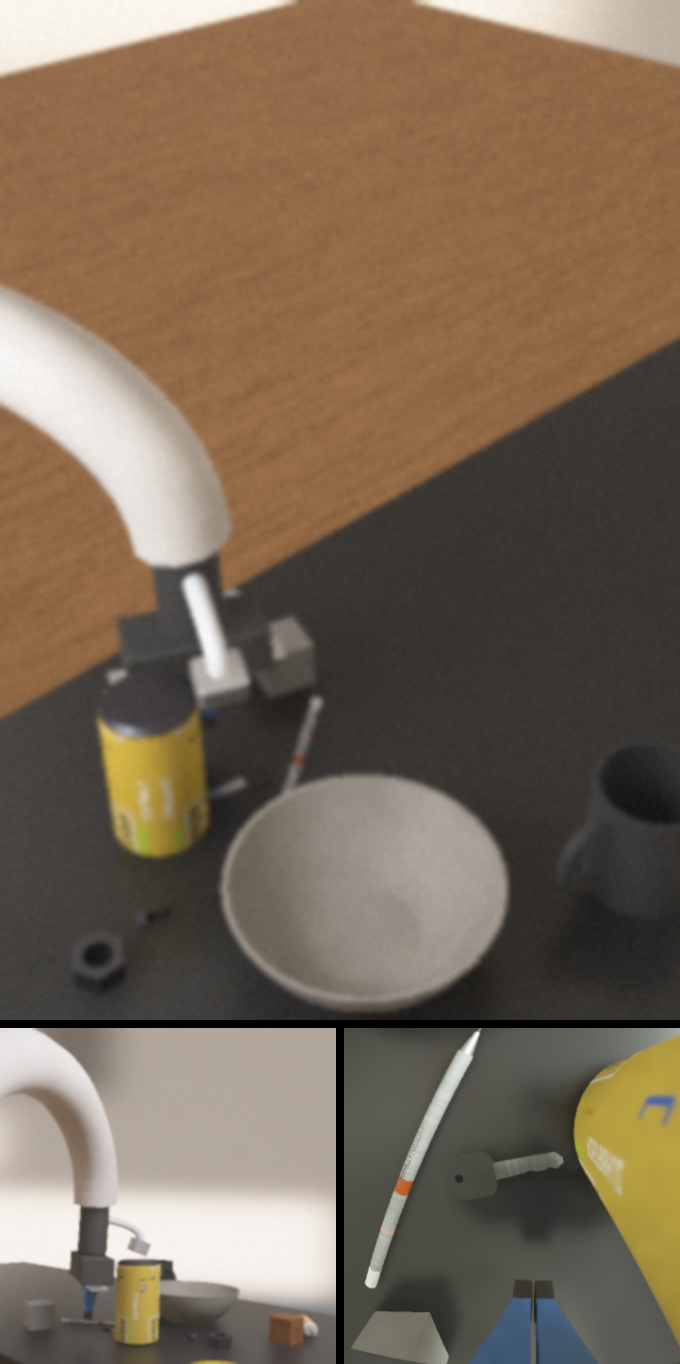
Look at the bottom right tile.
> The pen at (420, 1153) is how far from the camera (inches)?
4.9 in
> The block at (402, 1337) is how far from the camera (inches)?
5.5 in
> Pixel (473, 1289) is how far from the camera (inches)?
6.0 in
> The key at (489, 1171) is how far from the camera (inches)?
5.0 in
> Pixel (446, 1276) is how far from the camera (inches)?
5.9 in
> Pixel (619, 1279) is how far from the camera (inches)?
5.6 in
